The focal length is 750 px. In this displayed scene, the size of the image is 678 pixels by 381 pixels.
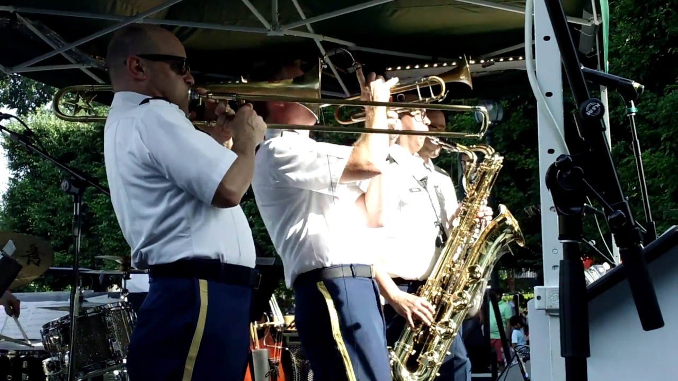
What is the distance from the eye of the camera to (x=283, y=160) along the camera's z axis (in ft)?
10.0

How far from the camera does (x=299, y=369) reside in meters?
5.75

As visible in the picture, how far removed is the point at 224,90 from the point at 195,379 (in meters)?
1.16

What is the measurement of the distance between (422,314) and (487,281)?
0.92 metres

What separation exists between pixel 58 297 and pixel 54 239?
51.0 feet

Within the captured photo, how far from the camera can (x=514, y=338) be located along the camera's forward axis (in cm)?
1198

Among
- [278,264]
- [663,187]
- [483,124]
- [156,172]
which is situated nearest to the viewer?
[156,172]

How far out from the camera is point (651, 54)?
11.2 m

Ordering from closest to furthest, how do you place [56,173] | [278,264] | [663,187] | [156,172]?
[156,172] → [278,264] → [663,187] → [56,173]

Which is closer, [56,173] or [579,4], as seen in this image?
[579,4]

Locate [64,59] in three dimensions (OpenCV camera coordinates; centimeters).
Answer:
(-167, -80, 456)

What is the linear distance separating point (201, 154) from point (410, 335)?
80.4 inches

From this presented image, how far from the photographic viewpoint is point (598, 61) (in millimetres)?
3572

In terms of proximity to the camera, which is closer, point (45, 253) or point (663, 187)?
point (45, 253)

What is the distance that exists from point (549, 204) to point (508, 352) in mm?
4544

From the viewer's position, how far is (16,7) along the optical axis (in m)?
3.96

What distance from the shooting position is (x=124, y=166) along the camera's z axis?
2.42m

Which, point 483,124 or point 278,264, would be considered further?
point 278,264

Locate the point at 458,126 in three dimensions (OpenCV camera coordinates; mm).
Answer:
(1838, -990, 11531)

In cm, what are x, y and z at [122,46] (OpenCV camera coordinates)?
(-75, -50, 260)

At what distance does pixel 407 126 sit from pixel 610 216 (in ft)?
8.51

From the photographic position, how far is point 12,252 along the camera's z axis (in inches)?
82.7

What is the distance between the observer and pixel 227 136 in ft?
9.66
